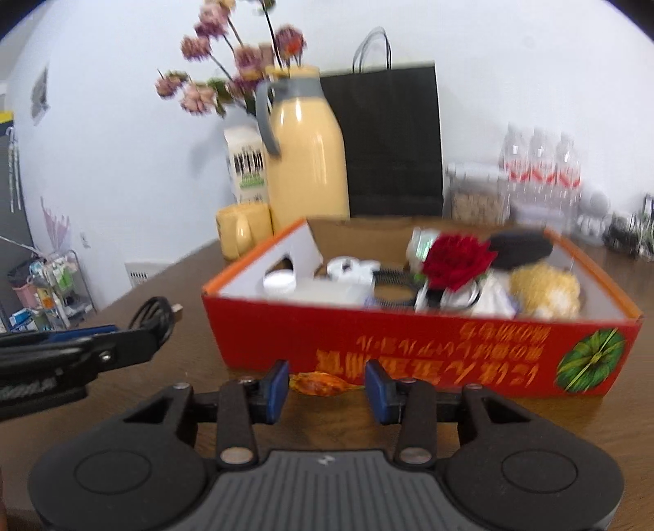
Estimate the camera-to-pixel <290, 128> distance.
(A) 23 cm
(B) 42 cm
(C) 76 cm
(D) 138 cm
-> B
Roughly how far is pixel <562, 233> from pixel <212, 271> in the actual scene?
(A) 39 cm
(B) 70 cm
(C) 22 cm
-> B
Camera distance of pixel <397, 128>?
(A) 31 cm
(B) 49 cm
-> B
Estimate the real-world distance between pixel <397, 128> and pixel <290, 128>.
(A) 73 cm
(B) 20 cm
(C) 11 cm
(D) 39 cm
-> B
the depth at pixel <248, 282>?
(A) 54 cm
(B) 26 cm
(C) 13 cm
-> B
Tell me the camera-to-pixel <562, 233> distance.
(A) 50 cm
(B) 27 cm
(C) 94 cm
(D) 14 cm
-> A
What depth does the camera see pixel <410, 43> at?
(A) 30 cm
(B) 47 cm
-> B
